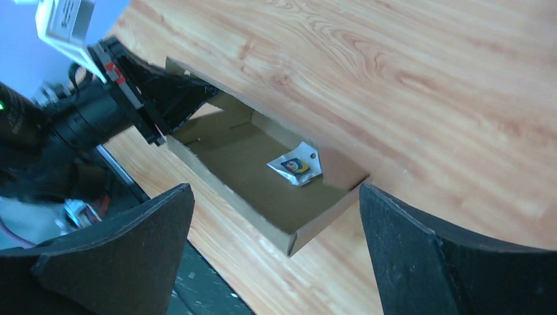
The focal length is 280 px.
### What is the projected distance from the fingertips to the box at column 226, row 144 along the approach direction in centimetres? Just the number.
15.9

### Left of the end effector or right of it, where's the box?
left

